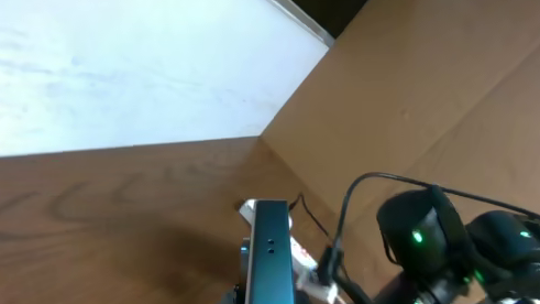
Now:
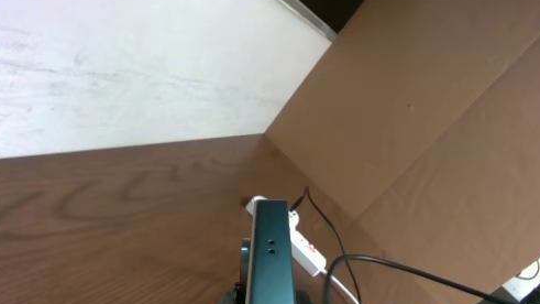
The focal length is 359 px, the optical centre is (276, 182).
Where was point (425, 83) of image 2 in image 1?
[420, 91]
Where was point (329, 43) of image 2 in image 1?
[327, 48]
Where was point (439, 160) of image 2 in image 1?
[432, 167]
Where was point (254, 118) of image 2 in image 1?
[250, 120]
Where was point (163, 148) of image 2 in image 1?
[158, 149]
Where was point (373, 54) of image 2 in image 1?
[370, 61]
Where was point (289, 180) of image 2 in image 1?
[284, 183]
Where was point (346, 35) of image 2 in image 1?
[345, 40]
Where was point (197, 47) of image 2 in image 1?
[195, 51]
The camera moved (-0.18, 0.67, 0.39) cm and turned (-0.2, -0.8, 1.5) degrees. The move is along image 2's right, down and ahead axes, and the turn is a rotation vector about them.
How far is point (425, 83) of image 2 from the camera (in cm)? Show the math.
Same point in image 1: (420, 91)
Lens distortion: small
Corrected for the turn = (420, 91) rotated by (0.2, 0.8, -1.5) degrees = (424, 85)
Disparity in y = 85 − 83 = 2 px, too small to triangulate
Estimated depth ≈ 97.2 cm
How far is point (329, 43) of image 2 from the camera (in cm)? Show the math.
Same point in image 1: (327, 48)
Lens distortion: small
Corrected for the turn = (327, 48) rotated by (0.2, 0.8, -1.5) degrees = (329, 45)
Disparity in y = 45 − 43 = 2 px, too small to triangulate
Estimated depth ≈ 106.3 cm
